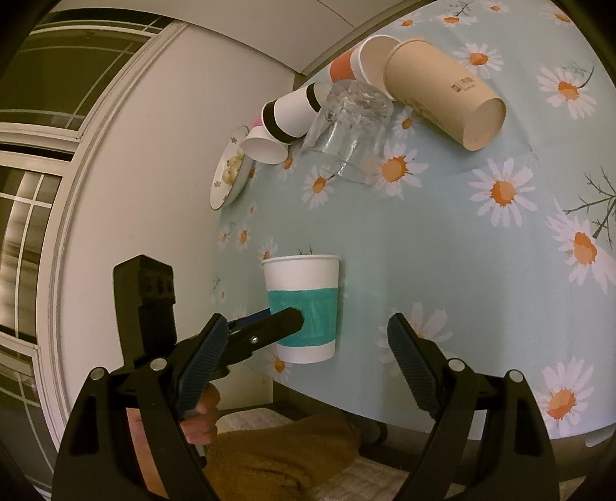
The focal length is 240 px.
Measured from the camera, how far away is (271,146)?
0.33 m

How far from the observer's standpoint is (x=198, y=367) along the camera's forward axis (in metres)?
0.08

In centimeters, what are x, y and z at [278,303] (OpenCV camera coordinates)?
(-2.3, 4.0, 19.8)

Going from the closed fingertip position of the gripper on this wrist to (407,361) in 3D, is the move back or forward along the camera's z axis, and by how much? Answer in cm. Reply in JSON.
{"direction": "back", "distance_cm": 4.2}

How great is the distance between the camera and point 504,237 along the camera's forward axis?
0.384ft

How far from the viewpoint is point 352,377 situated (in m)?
0.20

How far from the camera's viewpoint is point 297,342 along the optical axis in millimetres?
191

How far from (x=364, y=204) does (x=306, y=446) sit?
0.42 metres

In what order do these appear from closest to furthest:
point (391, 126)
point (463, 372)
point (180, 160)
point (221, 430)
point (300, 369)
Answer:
point (463, 372)
point (391, 126)
point (300, 369)
point (221, 430)
point (180, 160)

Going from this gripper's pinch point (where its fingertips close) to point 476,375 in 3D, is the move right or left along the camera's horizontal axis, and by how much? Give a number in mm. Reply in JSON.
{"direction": "right", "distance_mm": 60}

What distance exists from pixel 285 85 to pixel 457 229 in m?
1.48

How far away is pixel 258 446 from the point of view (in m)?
0.31

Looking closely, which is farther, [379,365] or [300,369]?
[300,369]

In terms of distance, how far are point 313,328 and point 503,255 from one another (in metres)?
0.16

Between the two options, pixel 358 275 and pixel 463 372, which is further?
pixel 358 275

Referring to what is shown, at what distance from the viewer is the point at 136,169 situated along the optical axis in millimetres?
636

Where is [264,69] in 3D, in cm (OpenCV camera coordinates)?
(-24.7, -113.3, 108.5)

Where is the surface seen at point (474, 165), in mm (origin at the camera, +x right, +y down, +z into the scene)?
(130, -70, 138)

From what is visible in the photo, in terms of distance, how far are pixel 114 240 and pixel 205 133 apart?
560 mm

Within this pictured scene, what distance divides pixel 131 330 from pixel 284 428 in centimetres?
40.2

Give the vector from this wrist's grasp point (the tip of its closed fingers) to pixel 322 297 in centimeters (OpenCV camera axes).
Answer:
(1.3, -0.2, 6.6)

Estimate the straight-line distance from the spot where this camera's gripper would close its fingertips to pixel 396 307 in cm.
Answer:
8.8

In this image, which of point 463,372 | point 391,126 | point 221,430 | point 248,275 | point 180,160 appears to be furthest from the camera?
point 180,160

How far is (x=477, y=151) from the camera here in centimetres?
13.4

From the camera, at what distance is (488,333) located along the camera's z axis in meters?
0.12

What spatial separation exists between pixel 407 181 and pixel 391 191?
0.061ft

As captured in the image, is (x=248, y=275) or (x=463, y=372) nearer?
(x=463, y=372)
